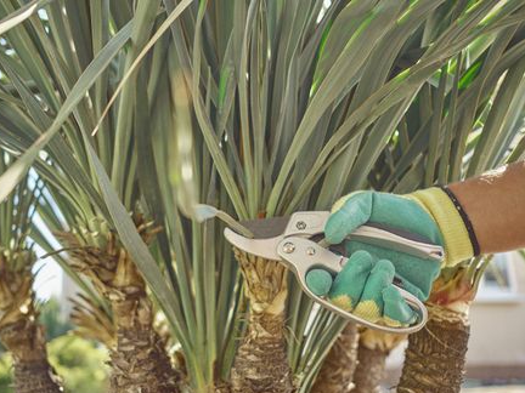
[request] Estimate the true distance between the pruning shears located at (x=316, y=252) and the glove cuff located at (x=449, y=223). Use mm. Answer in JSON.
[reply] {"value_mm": 131}
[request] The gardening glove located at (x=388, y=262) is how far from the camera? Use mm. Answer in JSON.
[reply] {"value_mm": 973}
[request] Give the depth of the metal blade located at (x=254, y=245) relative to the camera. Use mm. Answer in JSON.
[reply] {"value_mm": 997}
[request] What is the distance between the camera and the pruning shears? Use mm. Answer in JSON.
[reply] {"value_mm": 1001}
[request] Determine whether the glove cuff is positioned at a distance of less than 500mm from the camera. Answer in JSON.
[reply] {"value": false}
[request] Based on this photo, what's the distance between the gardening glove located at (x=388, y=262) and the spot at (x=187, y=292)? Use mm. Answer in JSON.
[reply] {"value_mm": 238}
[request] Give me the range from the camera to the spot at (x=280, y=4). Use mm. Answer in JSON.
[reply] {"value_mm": 1020}
